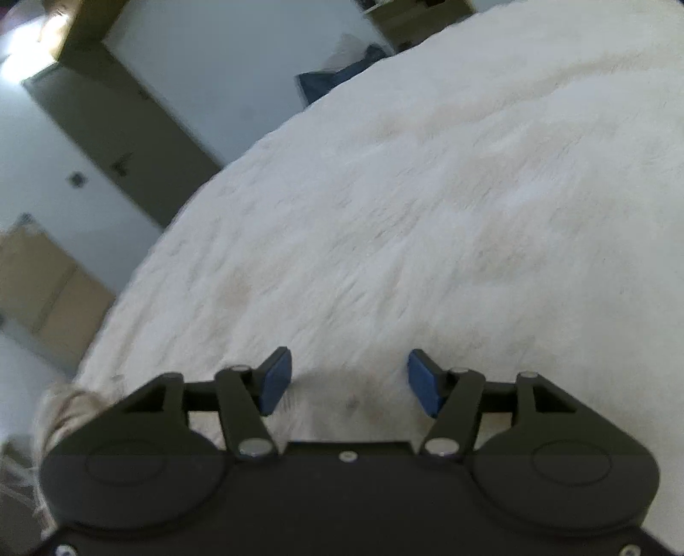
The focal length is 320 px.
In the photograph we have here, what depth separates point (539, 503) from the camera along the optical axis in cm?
4.0

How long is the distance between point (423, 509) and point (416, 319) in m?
0.10

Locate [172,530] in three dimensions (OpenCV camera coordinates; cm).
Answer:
(-3.0, 4.0, 3.5)

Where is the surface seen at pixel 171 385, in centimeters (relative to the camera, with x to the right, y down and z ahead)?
(-5.0, 2.6, 7.5)

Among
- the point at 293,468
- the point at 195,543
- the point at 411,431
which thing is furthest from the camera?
the point at 411,431

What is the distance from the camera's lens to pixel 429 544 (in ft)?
0.12

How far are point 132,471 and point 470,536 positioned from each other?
0.211 feet

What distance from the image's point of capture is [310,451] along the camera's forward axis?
0.06 m

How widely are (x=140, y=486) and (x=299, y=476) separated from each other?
0.107 feet

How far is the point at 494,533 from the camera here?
0.120 ft

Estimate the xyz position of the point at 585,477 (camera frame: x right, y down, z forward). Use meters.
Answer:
(0.047, 0.037, 0.042)

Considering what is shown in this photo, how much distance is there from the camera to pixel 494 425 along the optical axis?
9.1cm

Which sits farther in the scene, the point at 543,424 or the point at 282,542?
the point at 543,424

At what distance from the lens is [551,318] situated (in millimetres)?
115

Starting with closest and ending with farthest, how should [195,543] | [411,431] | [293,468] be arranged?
[195,543]
[293,468]
[411,431]

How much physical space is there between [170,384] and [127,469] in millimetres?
33

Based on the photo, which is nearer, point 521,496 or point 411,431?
point 521,496

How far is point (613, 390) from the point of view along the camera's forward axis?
83 millimetres

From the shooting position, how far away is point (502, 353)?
0.368 feet

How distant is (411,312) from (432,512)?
0.361 feet

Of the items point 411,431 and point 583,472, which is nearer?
point 583,472

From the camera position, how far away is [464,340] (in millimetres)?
123

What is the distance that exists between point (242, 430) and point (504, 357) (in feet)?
0.32
